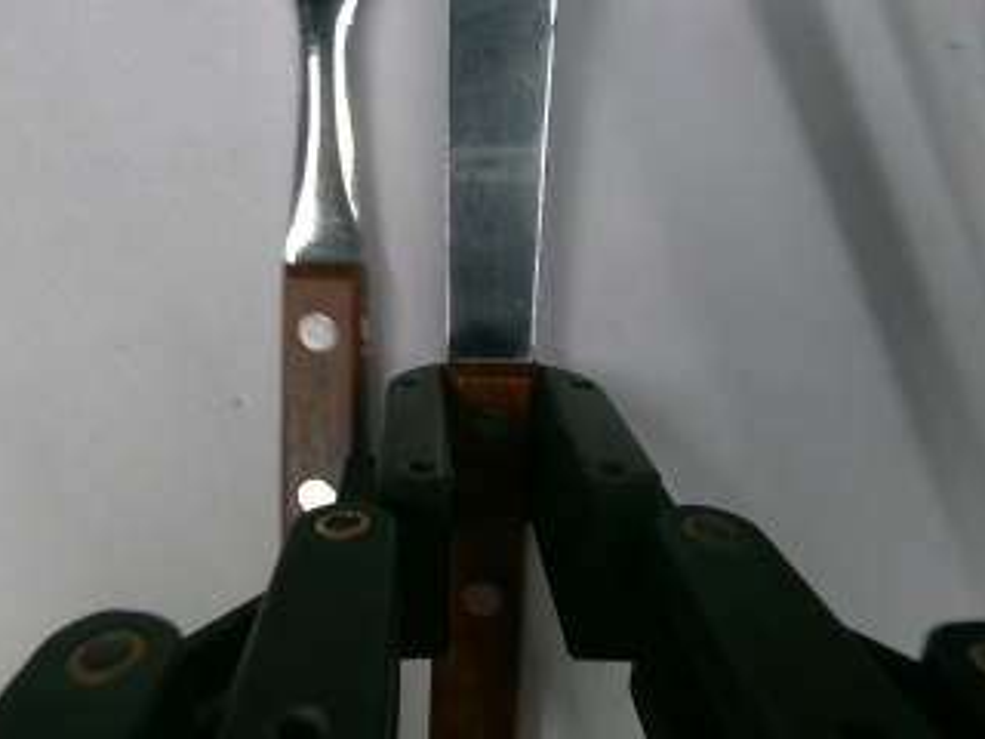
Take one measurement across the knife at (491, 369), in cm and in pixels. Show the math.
Physical size ≈ 1.2 cm
Opposite edges: (446, 368), (533, 370)
Size in pixels = √((533 - 446)² + (370 - 368)²) = 87 px
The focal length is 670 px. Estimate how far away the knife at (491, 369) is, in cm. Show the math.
Distance = focal length × physical size / size in pixels = 670 × 1.2 / 87 = 9.2 cm
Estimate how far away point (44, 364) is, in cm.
11.7
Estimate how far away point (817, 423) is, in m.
0.109
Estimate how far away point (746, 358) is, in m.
0.108
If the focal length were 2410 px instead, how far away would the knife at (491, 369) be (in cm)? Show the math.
Distance = focal length × physical size / size in pixels = 2410 × 1.2 / 87 = 33.2 cm
